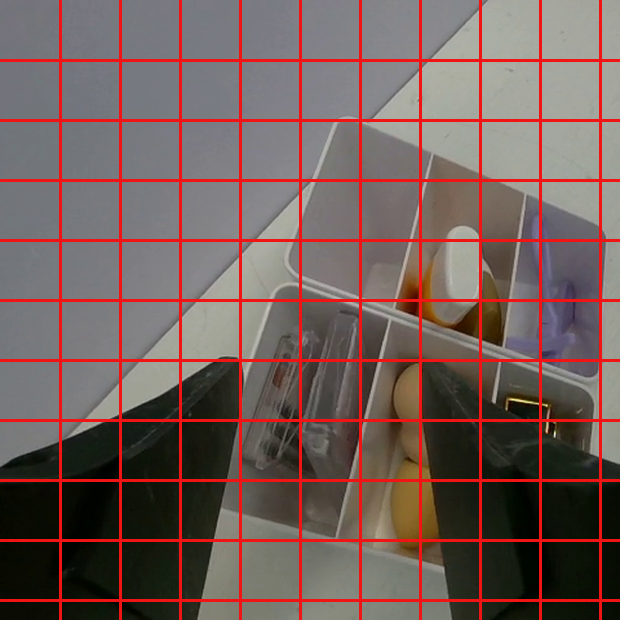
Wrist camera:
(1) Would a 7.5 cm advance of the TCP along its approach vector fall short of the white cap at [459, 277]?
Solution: No
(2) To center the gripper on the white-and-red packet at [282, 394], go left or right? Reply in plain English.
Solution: From what I can see, left.
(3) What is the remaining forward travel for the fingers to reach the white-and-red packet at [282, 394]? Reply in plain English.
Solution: About 3.4 cm along the axis.
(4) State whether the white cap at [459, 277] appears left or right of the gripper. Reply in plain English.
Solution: Right!
